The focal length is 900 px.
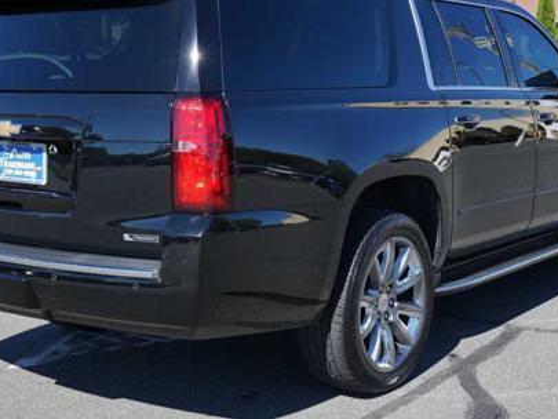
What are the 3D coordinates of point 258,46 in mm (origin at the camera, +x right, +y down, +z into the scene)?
(-88, -697, 3806)

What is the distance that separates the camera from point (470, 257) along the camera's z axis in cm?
533

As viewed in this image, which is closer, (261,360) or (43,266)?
(43,266)

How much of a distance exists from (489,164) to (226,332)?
2179 mm

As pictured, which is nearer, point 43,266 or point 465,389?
point 43,266

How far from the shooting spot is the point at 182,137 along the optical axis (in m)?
3.49

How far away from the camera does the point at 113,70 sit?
369 centimetres

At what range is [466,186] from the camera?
4.97 meters

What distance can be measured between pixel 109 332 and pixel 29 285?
1675 millimetres

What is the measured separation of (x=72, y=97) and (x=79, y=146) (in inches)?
8.8

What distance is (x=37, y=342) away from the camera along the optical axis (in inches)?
204

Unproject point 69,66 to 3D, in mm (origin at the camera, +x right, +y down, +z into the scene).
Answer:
(-899, -612, 3809)

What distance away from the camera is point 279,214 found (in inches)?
146

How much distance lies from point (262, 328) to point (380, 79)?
56.5 inches

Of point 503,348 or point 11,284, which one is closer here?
point 11,284

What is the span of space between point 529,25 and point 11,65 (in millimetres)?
3672

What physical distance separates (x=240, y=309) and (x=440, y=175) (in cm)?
155

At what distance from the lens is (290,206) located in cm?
376

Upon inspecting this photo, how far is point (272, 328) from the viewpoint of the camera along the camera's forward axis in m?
3.85

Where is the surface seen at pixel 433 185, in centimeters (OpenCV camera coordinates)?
(81, -13, 473)

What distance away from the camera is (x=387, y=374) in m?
4.44
